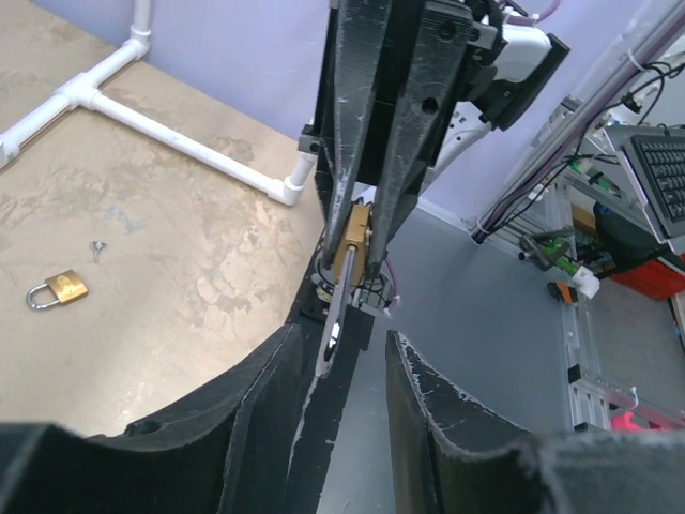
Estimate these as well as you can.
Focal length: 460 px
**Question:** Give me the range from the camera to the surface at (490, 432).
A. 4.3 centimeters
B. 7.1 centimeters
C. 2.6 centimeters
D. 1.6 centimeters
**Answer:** B.

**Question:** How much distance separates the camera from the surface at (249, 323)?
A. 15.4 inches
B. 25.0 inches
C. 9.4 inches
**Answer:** B.

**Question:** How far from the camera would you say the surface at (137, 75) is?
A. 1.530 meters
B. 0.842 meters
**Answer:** B.

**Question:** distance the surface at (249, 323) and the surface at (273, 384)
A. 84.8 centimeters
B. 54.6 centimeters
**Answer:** B.

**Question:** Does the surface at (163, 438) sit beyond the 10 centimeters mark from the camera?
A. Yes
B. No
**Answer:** B.

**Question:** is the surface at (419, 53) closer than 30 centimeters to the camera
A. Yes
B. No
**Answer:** A.

